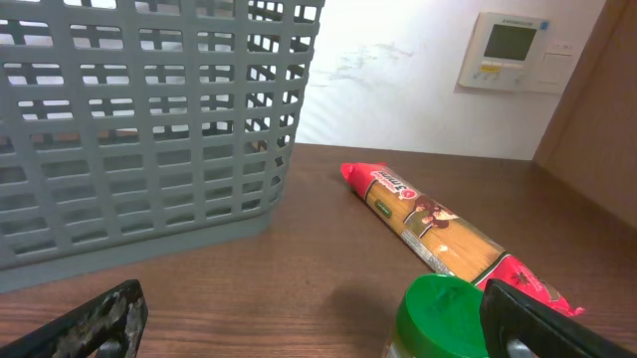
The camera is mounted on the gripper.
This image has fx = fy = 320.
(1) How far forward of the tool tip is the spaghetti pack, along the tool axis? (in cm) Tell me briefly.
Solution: About 24.6 cm, forward only.
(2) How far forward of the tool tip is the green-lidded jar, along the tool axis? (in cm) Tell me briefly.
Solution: About 7.5 cm, forward only.
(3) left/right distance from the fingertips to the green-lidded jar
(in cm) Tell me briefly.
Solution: Approximately 8.3 cm to the right.
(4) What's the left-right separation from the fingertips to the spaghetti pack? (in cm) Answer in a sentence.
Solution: It comes to 13.9 cm to the right.
